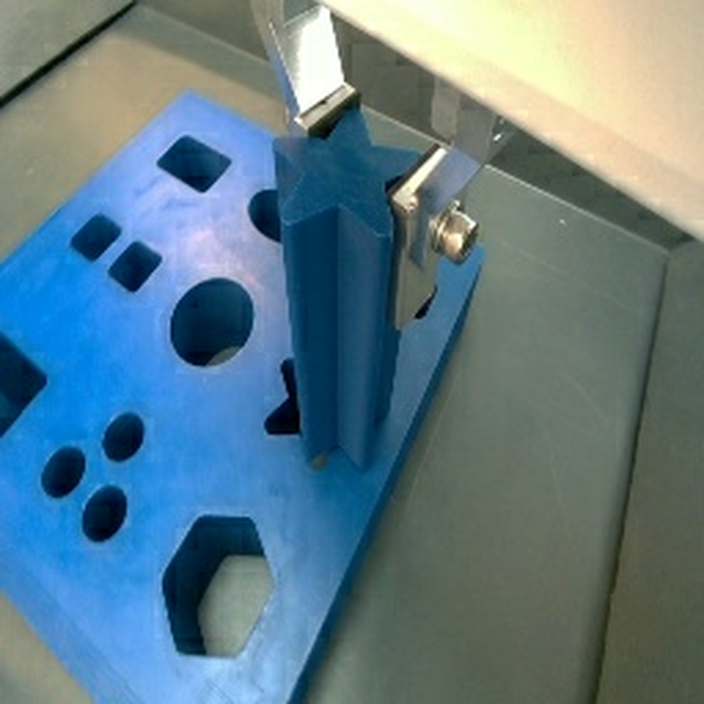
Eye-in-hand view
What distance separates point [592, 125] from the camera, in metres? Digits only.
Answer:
0.064
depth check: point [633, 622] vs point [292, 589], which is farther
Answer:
point [633, 622]
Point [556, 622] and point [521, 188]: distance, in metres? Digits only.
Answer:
0.239
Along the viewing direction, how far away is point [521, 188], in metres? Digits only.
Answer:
0.338
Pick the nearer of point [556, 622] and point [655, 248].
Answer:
point [556, 622]
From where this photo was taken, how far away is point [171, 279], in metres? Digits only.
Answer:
0.233
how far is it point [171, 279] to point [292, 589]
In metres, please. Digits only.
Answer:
0.140
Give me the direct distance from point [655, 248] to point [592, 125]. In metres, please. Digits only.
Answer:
0.314
